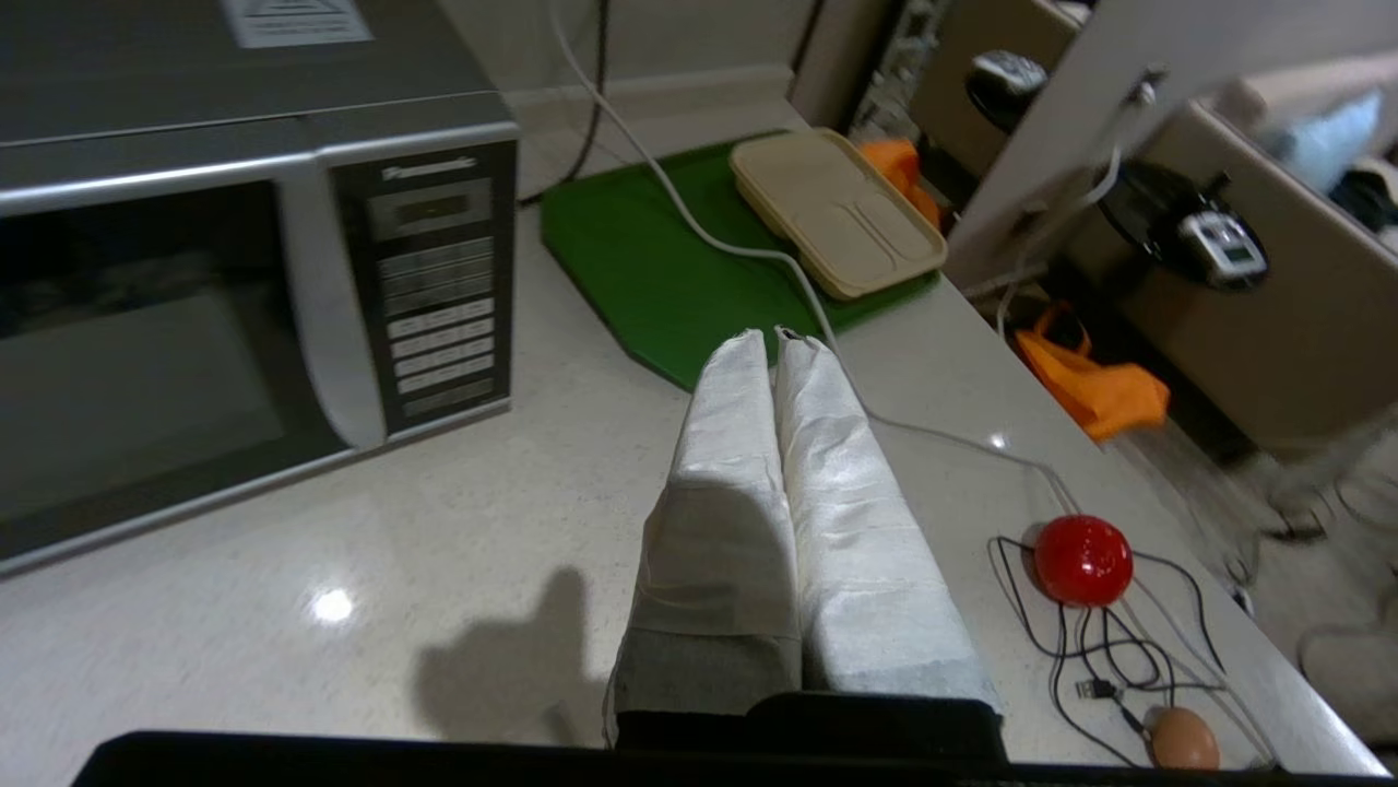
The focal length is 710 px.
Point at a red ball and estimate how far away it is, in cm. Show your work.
Pixel: (1081, 560)
Opposite edges: (1081, 514), (1081, 607)
Apparent size = 607 - 514 = 93 px
Real size ~ 7.5 cm
Distance = focal length * real size / apparent size = 710 * 7.5 / 93 = 57.3 cm
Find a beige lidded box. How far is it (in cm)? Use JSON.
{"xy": [836, 208], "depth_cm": 78.5}
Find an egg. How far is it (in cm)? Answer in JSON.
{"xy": [1185, 738], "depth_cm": 52.1}
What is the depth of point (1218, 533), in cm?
171.7
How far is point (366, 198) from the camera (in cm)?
33.8
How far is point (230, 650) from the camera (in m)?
0.446
